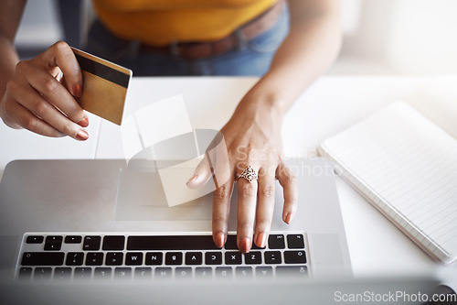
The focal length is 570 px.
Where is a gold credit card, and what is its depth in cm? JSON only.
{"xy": [102, 86], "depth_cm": 53.7}
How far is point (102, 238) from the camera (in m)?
0.557
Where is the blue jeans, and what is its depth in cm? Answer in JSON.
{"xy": [175, 66], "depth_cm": 89.4}
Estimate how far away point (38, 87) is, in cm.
57.8
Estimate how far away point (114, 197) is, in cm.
59.6
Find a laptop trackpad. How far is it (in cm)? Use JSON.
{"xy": [154, 201], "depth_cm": 59.4}
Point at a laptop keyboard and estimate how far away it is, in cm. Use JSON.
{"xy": [158, 256], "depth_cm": 54.3}
